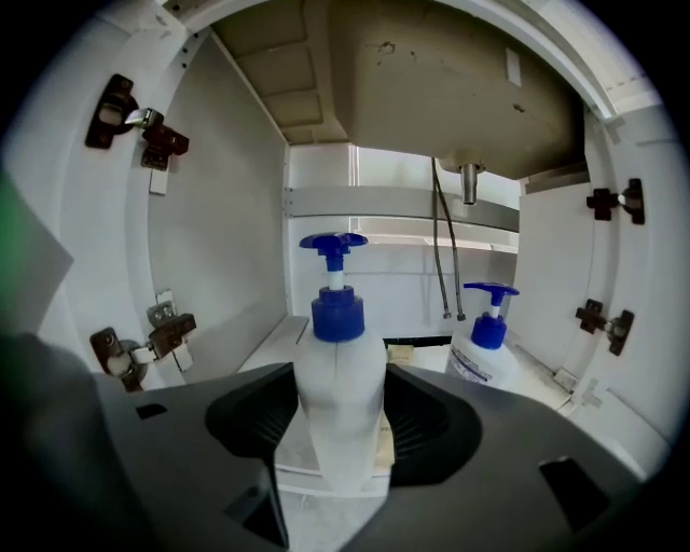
[INFO] the spot at pixel <199, 299>/the spot at pixel <253, 266> closer to camera: the spot at pixel <199, 299>
[INFO] the spot at pixel <493, 327> z-depth: 101 mm
[INFO] the spot at pixel <423, 287> range from camera: 522 mm
[INFO] range to the spot at pixel <278, 317>: 440 mm
[INFO] the spot at pixel <234, 253> z-depth: 250 mm
[INFO] the spot at pixel <199, 299> → the spot at pixel <234, 253> length: 102 mm
[INFO] the spot at pixel <417, 358> depth from viewpoint: 271 mm
[INFO] straight-line distance the spot at pixel <278, 317> to the spot at pixel <423, 287>: 470 mm
